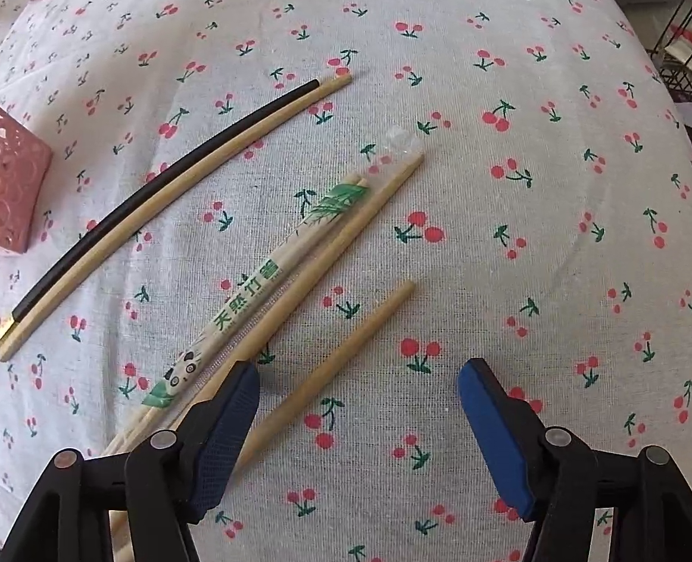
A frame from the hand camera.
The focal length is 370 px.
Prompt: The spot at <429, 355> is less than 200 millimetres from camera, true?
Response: yes

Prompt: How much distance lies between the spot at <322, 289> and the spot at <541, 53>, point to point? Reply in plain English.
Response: Straight-line distance, the spot at <322, 289> to the spot at <541, 53>: 159 millimetres.

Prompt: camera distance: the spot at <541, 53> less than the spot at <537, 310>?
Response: no

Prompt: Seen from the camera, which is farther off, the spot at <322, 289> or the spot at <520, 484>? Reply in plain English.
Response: Between the spot at <322, 289> and the spot at <520, 484>, the more distant from the lens is the spot at <322, 289>.

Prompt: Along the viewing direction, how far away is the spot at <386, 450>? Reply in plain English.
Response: The spot at <386, 450> has a depth from the camera of 115 millimetres.

